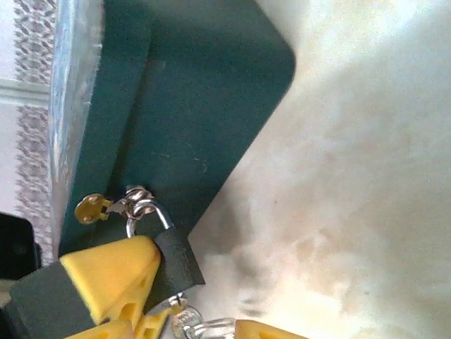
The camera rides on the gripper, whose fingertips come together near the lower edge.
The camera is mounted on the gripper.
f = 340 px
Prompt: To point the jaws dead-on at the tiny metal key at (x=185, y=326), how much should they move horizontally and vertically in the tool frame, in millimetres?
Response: Shift 1 millimetre to the right and 37 millimetres down.

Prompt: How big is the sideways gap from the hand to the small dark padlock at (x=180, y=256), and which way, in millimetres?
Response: Left: 1 millimetre.

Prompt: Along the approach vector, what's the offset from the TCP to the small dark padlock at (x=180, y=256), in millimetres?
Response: 50 millimetres.

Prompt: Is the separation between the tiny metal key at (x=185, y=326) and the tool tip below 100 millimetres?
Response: Yes.

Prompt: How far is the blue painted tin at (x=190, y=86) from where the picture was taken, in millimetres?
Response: 117 millimetres.

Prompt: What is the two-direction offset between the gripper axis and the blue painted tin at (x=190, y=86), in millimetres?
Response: Right: 3 millimetres, then up: 60 millimetres.

